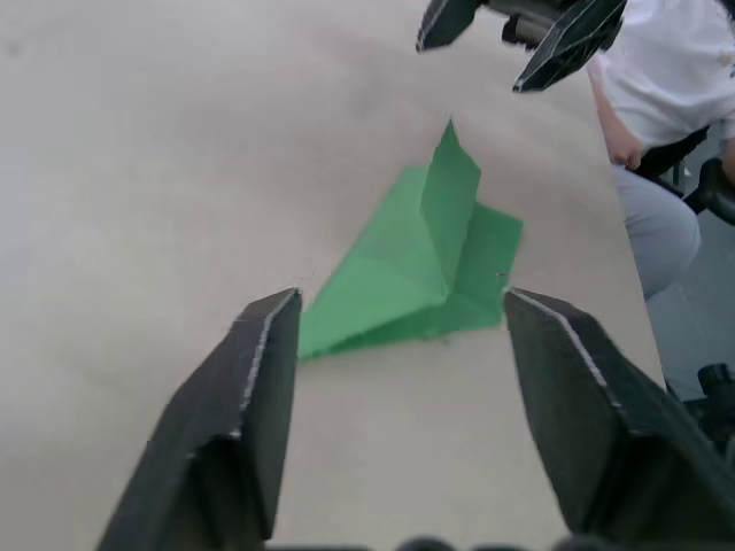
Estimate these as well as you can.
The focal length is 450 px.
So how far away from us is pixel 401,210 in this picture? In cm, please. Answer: 22.9
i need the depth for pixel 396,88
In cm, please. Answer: 31.9
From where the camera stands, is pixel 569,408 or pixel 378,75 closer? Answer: pixel 569,408
